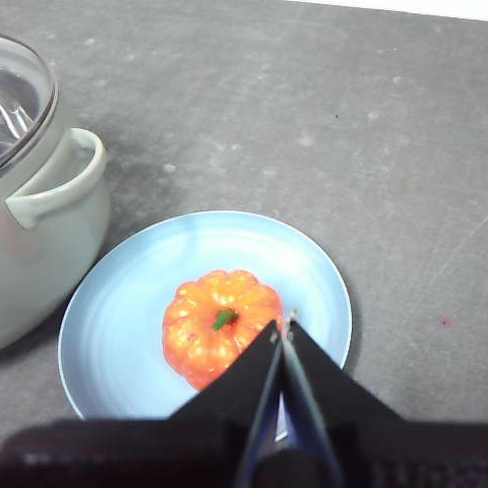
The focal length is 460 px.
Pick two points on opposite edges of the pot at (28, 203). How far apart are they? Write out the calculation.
True span ≈ 20.4 cm
Opposite edges: (29, 48), (29, 328)
Span in pixels = 328 - 48 = 280 px
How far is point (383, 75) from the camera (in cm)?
56.5
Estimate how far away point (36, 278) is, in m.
0.295
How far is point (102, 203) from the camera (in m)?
0.348
